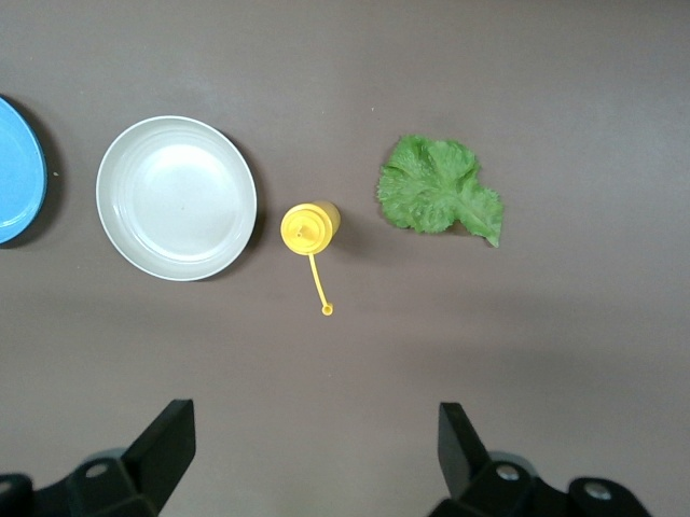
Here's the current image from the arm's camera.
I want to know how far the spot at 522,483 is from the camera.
about 10.0 cm

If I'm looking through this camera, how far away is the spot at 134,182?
about 51.8 cm

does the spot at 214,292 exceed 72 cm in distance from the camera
no

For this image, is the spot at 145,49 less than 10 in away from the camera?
no

